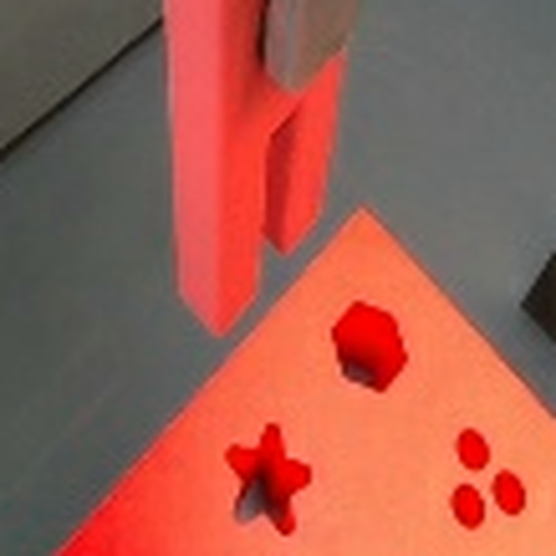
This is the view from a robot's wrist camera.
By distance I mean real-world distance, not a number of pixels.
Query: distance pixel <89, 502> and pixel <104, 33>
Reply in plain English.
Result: Straight line: 0.211 m.
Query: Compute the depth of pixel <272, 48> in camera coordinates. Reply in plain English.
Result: 0.134 m or so.
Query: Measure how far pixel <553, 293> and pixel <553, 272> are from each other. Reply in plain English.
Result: Looks like 0.011 m.
